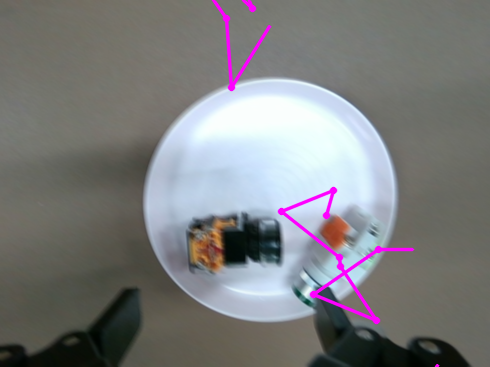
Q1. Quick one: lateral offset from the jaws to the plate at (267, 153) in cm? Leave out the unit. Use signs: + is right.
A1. 2.7

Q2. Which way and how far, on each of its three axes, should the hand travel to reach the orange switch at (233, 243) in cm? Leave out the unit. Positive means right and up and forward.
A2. [0.2, 1.3, 4.7]

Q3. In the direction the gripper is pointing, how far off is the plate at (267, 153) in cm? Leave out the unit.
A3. 7.0

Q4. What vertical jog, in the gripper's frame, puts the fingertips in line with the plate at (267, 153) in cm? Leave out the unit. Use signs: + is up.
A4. 7.6

